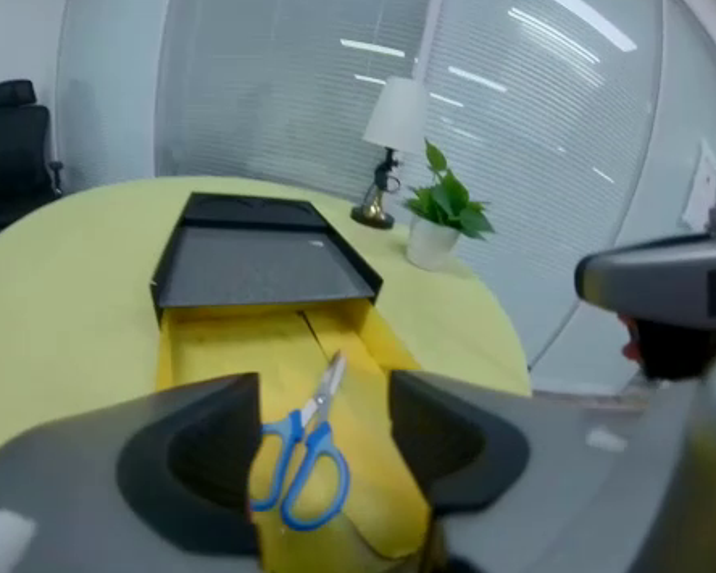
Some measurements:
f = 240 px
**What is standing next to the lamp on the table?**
a potted plant

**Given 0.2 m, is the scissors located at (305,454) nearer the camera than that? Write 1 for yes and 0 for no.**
1

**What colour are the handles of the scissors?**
blue

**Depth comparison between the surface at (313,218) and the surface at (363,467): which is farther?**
The surface at (313,218) sits farther back.

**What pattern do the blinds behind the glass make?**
thin horizontal lines

